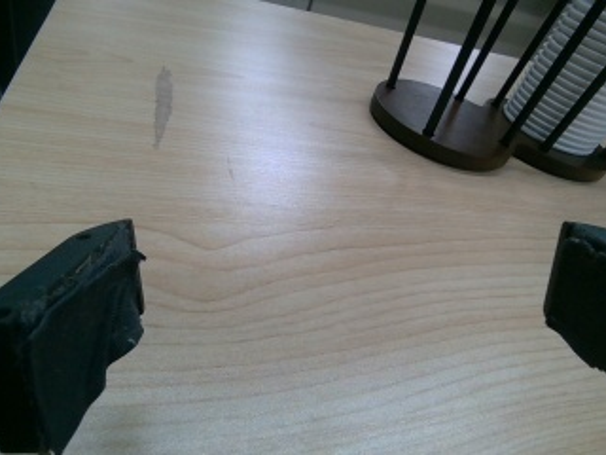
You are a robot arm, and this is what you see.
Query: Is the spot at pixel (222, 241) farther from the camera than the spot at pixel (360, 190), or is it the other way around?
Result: The spot at pixel (360, 190) is deeper.
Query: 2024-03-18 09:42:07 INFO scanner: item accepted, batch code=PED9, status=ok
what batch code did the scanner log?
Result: PED9
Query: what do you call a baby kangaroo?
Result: a joey
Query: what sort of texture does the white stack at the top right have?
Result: ridges, one above another
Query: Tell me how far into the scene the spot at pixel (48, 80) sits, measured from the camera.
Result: 8.6 inches.
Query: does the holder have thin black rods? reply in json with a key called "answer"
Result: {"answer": "yes"}
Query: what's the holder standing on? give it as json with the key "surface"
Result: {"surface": "light wood-look tabletop"}
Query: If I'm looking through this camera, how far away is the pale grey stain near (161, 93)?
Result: Somewhere near 9.5 inches.
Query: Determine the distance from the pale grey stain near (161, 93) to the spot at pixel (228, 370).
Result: Roughly 7.0 inches.
